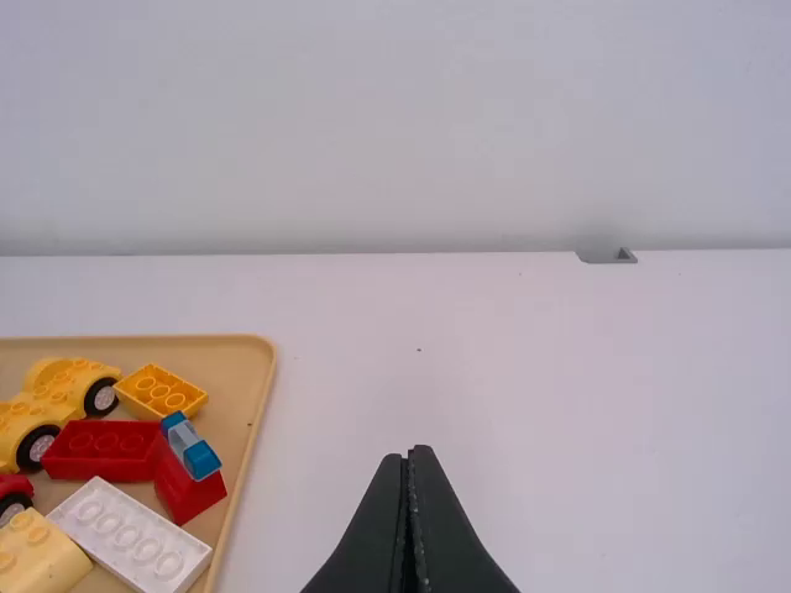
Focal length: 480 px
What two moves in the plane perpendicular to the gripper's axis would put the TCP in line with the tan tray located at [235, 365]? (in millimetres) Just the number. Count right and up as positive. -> [-139, -146]
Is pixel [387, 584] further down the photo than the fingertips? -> yes
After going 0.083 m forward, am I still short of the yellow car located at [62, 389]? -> yes
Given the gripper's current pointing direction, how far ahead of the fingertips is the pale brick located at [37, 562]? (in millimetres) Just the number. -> 88
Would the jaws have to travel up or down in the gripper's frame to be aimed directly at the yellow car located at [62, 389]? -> down
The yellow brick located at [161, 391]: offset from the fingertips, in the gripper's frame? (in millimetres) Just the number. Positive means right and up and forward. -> [-173, -133, 206]
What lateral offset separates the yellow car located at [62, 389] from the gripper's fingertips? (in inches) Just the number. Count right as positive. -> -9.4
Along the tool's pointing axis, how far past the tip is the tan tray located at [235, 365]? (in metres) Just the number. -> 0.259
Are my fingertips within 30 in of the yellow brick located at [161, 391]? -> yes
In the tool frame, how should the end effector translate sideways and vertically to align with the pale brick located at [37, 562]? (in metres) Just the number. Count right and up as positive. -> [-0.185, -0.151]
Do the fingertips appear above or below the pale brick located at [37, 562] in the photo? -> above
